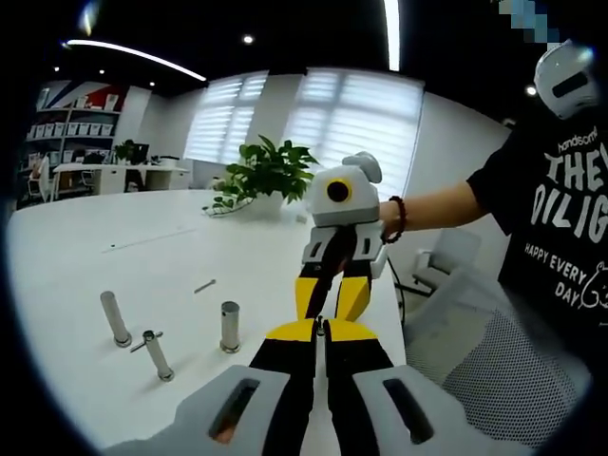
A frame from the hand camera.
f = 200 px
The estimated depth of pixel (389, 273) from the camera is 23.5 inches.
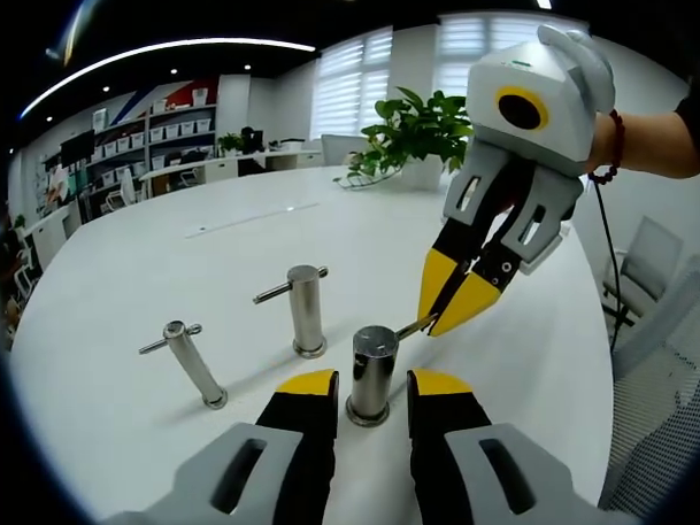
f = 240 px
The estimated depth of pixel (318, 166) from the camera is 122.7 inches.
